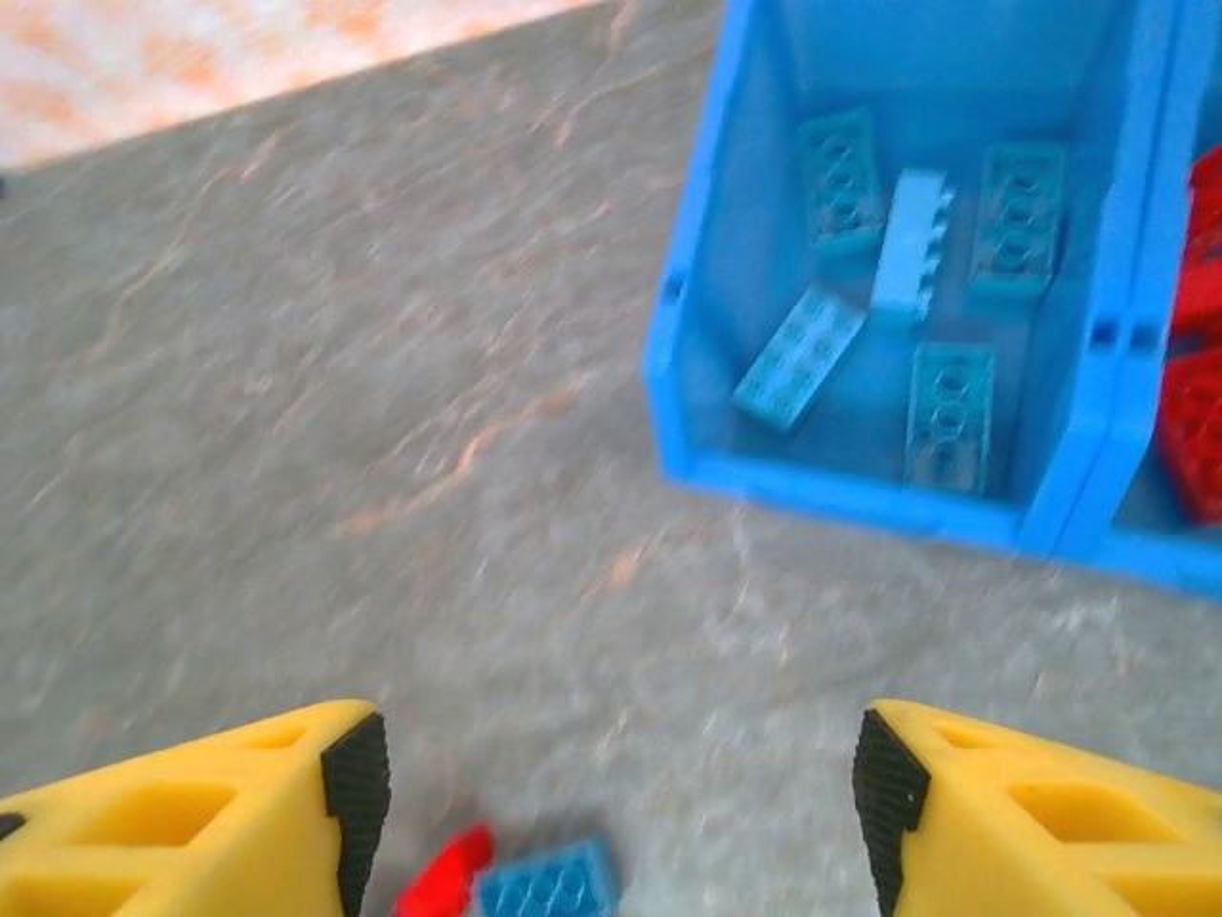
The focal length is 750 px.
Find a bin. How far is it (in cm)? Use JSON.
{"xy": [850, 488], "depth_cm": 29.7}
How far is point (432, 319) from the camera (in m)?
0.450
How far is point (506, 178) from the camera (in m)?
0.451
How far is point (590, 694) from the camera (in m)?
0.375
